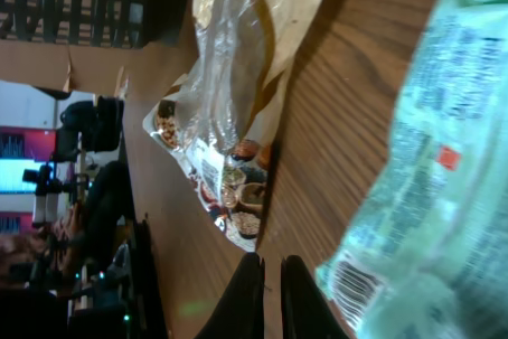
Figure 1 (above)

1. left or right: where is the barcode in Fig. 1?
right
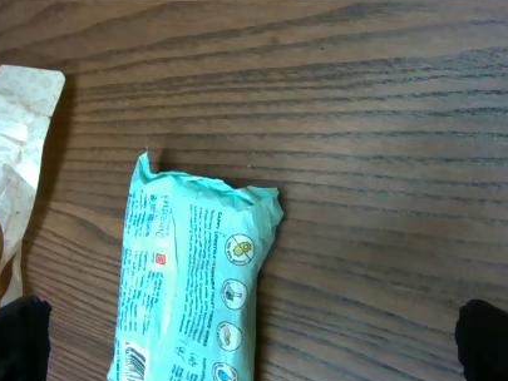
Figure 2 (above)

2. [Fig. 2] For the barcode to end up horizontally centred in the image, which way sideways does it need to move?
right
